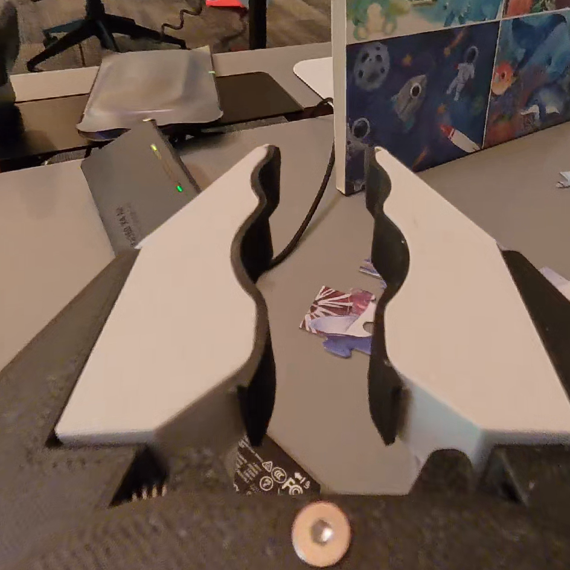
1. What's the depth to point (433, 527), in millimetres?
55 mm
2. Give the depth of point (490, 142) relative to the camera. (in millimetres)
404 mm
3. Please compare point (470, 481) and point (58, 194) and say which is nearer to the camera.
point (470, 481)
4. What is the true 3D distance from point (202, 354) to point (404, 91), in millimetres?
308 mm
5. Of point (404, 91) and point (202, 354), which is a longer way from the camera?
point (404, 91)
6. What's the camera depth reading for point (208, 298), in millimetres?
87 mm
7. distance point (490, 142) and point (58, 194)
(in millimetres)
351 mm
